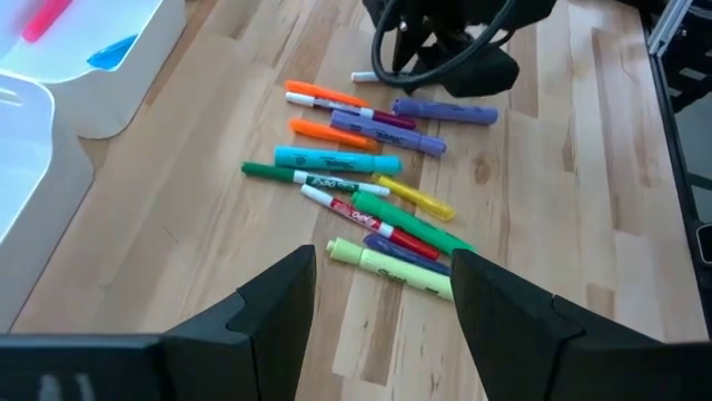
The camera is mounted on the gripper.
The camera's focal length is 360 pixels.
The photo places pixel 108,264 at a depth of 276 millimeters.
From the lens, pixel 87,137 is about 307 millimeters away.
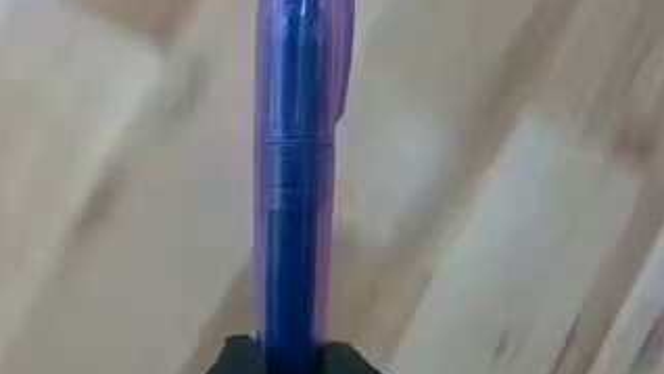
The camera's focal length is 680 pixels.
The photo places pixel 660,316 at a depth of 171 millimeters.
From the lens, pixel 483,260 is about 170 millimeters away.
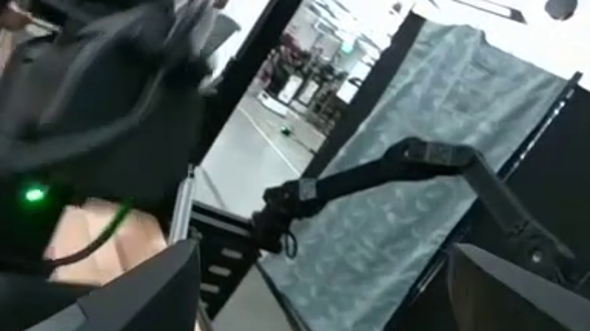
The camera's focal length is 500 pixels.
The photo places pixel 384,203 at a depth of 2606 millimeters.
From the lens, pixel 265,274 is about 3031 millimeters away.
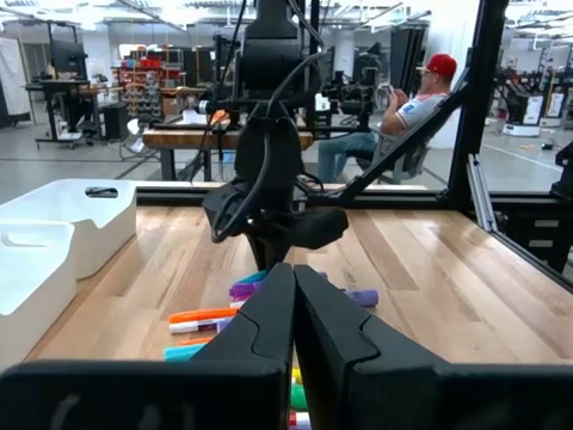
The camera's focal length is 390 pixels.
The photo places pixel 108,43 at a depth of 4395 millimeters.
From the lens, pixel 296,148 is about 353 millimeters away.
